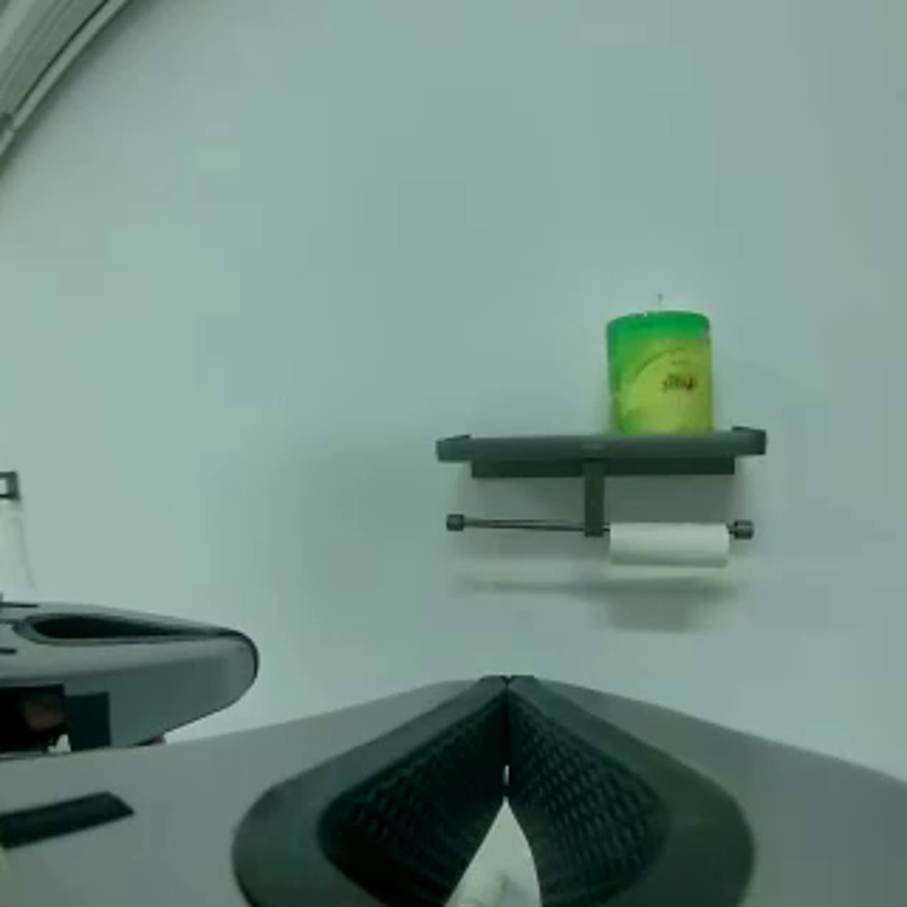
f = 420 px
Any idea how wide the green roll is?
Just about 9.1 cm.
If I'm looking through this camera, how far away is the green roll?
About 33.7 cm.
